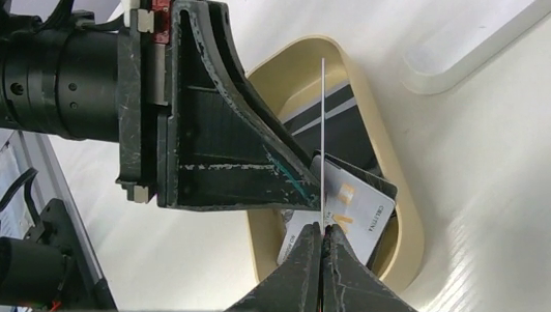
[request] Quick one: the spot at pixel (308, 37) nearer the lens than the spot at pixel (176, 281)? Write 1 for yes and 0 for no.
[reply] 1
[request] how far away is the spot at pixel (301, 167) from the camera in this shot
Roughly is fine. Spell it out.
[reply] Twenty-three centimetres.
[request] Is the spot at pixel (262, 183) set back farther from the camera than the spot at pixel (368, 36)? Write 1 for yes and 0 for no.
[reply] 0
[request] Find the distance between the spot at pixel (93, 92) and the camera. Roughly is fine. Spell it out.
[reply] Twenty-one centimetres.
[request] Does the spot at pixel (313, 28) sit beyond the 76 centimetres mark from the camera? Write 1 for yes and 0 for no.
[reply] 0
